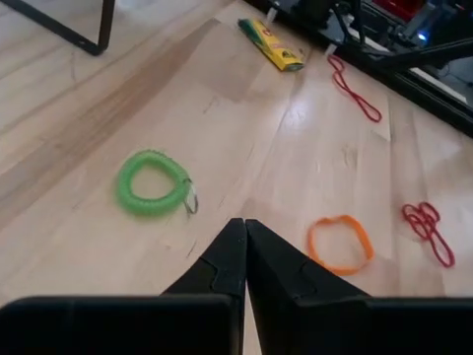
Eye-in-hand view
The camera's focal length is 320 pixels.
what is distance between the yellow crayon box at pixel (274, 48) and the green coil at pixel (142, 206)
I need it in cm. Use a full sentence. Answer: The segment joining the yellow crayon box at pixel (274, 48) and the green coil at pixel (142, 206) has a length of 29.6 centimetres.
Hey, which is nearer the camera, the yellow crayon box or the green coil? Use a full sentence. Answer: Of the yellow crayon box and the green coil, nearest the camera position is the green coil.
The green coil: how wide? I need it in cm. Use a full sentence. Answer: The real width of the green coil is roughly 4.6 centimetres.
